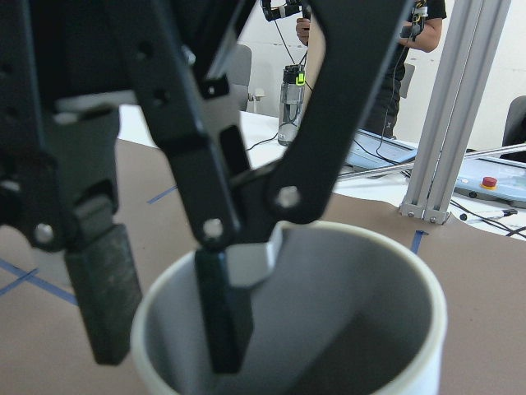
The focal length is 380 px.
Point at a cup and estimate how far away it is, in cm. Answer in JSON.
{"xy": [349, 308], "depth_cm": 15.3}
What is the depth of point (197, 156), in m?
0.09
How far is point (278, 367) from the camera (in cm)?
17.0
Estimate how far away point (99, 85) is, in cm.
9.5
